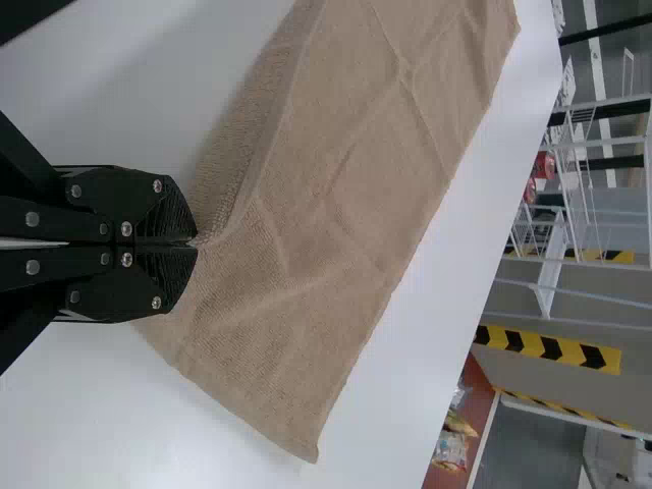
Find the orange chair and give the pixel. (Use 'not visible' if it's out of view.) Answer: not visible
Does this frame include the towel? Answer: yes
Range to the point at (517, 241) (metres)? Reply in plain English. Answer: The point at (517, 241) lies at roughly 2.10m from the camera.
